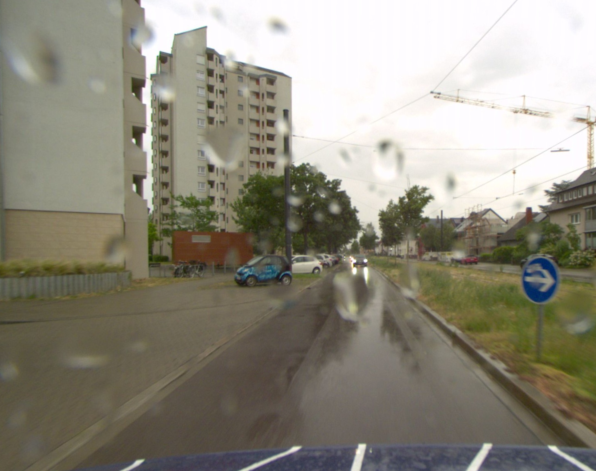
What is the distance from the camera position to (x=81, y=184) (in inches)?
684

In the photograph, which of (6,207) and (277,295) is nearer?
(277,295)

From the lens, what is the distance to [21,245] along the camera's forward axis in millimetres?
16596

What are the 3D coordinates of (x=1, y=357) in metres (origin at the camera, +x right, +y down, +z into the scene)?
(-4.65, 2.00, 6.86)

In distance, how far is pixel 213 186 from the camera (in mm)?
69298

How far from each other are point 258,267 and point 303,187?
15377mm

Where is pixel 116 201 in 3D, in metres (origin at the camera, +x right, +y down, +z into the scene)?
(-7.47, -1.40, 17.77)

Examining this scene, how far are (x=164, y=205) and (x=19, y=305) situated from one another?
5633 cm

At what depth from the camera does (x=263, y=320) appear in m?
9.75

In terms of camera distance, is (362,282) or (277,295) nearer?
(277,295)

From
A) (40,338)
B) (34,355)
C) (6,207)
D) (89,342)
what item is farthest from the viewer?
(6,207)

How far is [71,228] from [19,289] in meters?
4.41

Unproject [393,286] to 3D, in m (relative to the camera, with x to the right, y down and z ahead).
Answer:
(4.88, 2.53, 17.77)

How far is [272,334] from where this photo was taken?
7.91m

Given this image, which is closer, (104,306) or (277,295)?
(104,306)

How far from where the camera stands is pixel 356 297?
1385 cm

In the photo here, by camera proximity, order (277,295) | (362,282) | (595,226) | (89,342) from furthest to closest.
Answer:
1. (595,226)
2. (362,282)
3. (277,295)
4. (89,342)

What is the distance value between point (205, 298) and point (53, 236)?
717 centimetres

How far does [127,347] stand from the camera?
725cm

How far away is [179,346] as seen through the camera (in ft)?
23.3

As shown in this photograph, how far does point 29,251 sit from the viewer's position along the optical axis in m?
16.7

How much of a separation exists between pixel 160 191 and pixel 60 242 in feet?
202

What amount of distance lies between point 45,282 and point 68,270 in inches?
32.4
